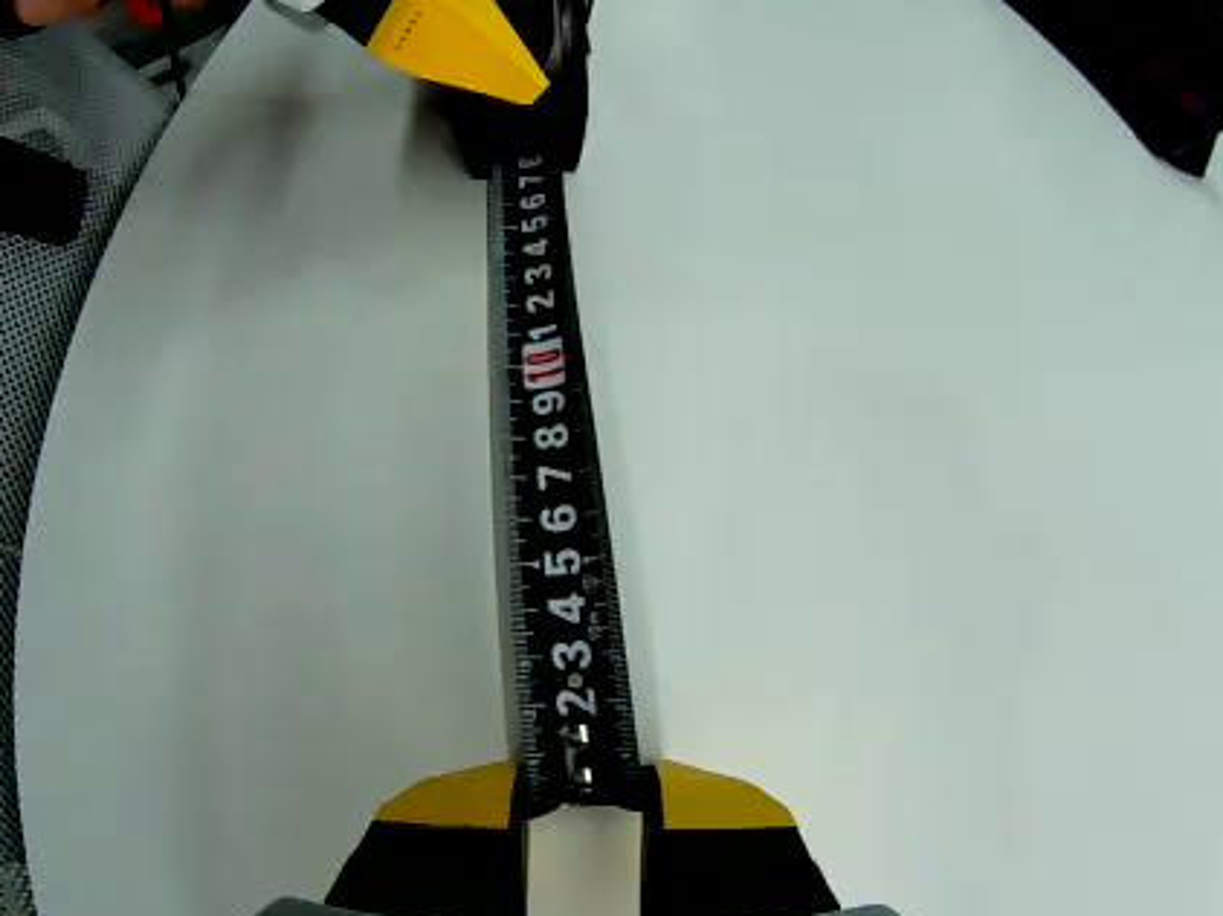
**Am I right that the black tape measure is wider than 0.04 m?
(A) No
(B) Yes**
A

